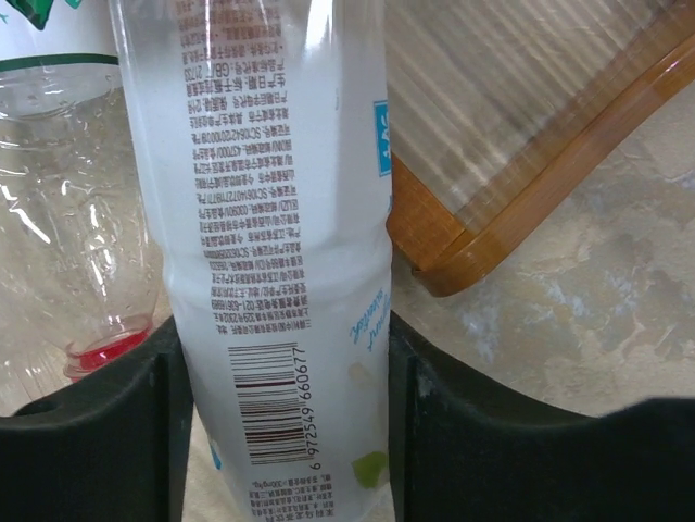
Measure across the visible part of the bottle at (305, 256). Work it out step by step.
Real span ≈ 5.0 cm
Edge pixels: (165, 263), (391, 252)
Span in pixels = √((391 - 165)² + (263 - 252)²) = 226 px
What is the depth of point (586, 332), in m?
0.177
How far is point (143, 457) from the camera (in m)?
0.084
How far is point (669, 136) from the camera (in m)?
0.175
